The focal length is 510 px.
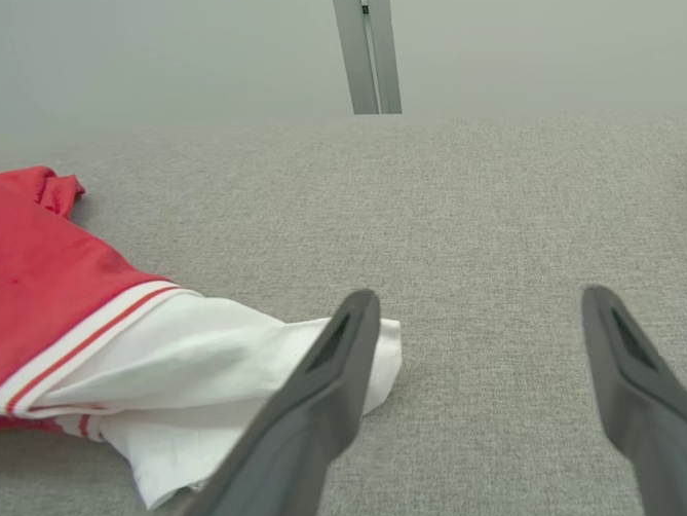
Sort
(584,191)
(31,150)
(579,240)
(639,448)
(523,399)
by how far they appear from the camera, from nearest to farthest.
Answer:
(639,448) → (523,399) → (579,240) → (584,191) → (31,150)

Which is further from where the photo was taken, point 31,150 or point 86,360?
point 31,150

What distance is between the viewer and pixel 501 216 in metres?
0.29

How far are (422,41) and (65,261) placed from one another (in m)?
0.61

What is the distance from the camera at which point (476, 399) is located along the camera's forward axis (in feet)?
0.66

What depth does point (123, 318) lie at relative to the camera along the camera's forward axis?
0.686ft

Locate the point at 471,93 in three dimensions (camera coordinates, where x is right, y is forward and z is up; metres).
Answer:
(0.191, 0.743, 0.249)

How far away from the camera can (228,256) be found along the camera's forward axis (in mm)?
304

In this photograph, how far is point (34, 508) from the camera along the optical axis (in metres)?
0.21

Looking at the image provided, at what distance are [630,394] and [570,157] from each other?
0.31 meters

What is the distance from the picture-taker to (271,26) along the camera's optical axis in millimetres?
763

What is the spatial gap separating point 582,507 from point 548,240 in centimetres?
14.8

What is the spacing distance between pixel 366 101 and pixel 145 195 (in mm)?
487

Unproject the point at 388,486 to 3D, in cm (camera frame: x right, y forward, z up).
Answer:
(1.6, 18.5, -8.4)

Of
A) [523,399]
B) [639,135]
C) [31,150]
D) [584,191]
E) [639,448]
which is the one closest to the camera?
[639,448]

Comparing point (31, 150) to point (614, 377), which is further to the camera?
point (31, 150)

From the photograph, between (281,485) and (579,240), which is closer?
(281,485)

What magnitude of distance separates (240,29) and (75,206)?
48.8 centimetres

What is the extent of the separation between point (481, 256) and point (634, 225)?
9.4 centimetres

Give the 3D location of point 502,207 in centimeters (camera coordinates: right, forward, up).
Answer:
(9.7, 30.0, 3.1)

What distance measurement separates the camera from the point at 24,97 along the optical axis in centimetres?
93.6

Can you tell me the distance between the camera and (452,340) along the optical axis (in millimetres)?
226

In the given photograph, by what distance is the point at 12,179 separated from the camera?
35.6cm
